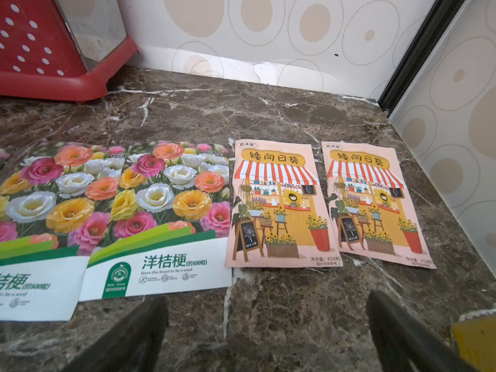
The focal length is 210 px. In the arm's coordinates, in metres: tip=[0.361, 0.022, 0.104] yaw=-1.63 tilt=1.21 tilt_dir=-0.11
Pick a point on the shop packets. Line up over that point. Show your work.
Shop packets: at (278, 206)
Going straight down, the gripper lands at: (250, 338)
Offset right in the image ≈ 0.025 m
Offset up in the image ≈ 0.118 m
Image right, in the arm's axes = (cos(yaw), sin(yaw)) = (cos(-1.63), sin(-1.63)) = (-0.059, -0.998)
Image up, in the arm's axes = (-sin(yaw), cos(yaw)) = (0.998, -0.059)
Move = offset right · image right + offset up · image up = 0.025 · (-0.059, -0.998) + 0.118 · (0.998, -0.059) = (0.116, -0.032) m
New position = tip + move = (0.361, 0.022) + (0.116, -0.032) = (0.477, -0.010) m
Distance to move = √(0.116² + (-0.032)²) = 0.120 m
Lined up already (within 0.02 m)? 0.120 ≥ 0.02, so no
